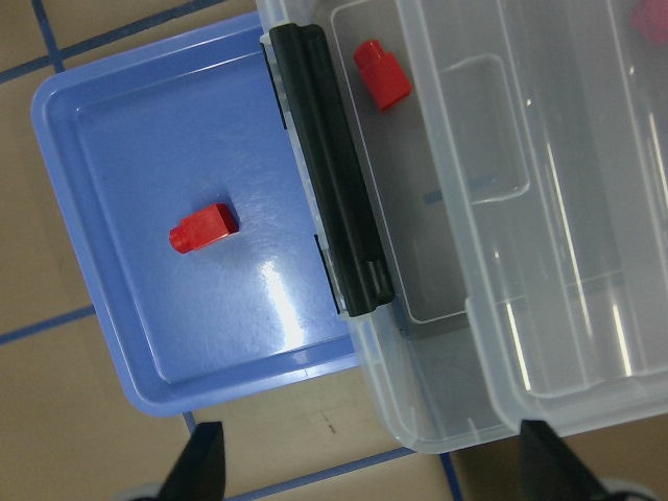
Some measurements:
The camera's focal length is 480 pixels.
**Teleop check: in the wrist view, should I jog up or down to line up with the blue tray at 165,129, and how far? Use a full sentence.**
In the end effector frame, the vertical misalignment between the approach axis and the blue tray at 165,129 is 142 millimetres up.

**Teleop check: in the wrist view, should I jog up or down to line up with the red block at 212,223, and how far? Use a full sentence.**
In the end effector frame, the vertical misalignment between the approach axis and the red block at 212,223 is 53 millimetres up.

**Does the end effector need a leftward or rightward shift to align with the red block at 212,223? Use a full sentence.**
In this image, the red block at 212,223 sits on the gripper's left.

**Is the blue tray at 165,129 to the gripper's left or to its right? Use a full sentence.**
Relative to my fingers, the blue tray at 165,129 is on my left.

